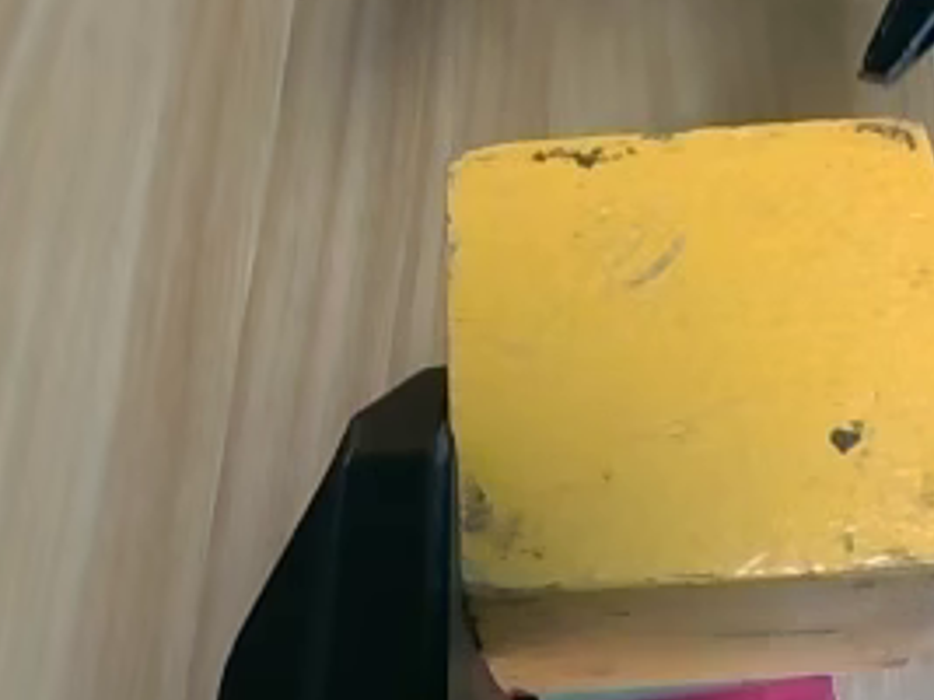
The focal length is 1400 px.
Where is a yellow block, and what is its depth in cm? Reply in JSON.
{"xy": [715, 390], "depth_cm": 10.8}
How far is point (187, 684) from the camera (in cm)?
24.7
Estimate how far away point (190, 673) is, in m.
0.25
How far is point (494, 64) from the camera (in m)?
0.30
